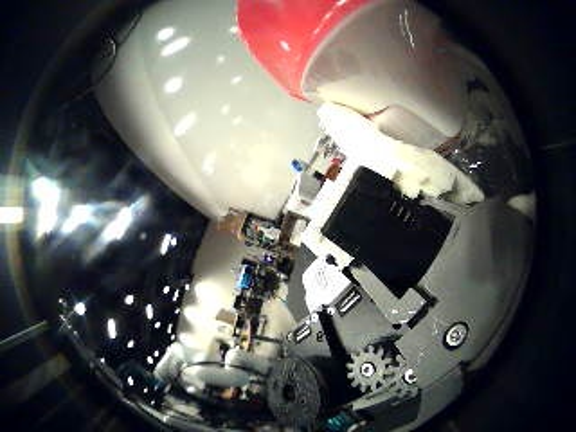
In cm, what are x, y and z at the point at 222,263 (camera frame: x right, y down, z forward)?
(-288.3, 228.1, 563.0)

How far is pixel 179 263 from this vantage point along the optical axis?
4.38 metres

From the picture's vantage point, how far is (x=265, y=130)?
77.8cm

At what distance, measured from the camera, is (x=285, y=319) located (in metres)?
2.47

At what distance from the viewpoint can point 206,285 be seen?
515.3cm

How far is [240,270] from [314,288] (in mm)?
6138

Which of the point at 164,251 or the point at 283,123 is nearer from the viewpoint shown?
the point at 283,123

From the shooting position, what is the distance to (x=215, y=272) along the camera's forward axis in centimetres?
543.7

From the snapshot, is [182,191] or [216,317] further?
[216,317]

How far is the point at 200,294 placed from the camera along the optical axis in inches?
194.56

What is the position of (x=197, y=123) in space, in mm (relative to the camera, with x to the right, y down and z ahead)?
(-692, -703, 815)

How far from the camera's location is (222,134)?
890 millimetres

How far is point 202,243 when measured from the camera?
19.217 feet

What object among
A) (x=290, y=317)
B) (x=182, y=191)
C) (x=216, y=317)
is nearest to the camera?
(x=290, y=317)

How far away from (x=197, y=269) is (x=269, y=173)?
6.46 m

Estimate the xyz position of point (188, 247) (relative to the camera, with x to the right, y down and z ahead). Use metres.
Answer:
(-4.127, 1.440, 4.894)

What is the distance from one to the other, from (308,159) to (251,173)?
63.8 cm

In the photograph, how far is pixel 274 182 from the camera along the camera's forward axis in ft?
4.42

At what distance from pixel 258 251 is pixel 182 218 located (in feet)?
11.28

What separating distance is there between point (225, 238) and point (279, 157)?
6038 millimetres

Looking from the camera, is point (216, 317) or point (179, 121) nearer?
point (179, 121)

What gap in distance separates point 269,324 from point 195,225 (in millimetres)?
4777

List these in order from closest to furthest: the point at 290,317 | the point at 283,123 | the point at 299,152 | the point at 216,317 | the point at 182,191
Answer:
the point at 283,123 → the point at 299,152 → the point at 290,317 → the point at 182,191 → the point at 216,317
